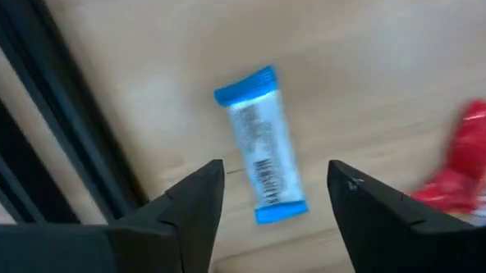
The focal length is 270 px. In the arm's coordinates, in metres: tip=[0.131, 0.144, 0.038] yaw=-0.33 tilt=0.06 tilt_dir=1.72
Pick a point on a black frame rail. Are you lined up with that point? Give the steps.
Black frame rail: pixel (24, 28)
Where the gripper would land: (274, 140)
Offset right in the image ≈ -0.123 m
Offset up in the image ≈ 0.059 m
Image right, in the arm's axes = (cos(yaw), sin(yaw)) = (cos(-0.33), sin(-0.33)) = (0.946, -0.324)
Image up, in the arm's axes = (-sin(yaw), cos(yaw)) = (0.324, 0.946)
Move = offset right × image right + offset up × image up = -0.123 × (0.946, -0.324) + 0.059 × (0.324, 0.946) = (-0.097, 0.096) m
Goal = tip + move = (0.131, 0.144) + (-0.097, 0.096) = (0.034, 0.240) m
Distance to move = √((-0.097)² + 0.096²) = 0.136 m
Lined up (within 0.02 m)? 0.136 ≥ 0.02, so no
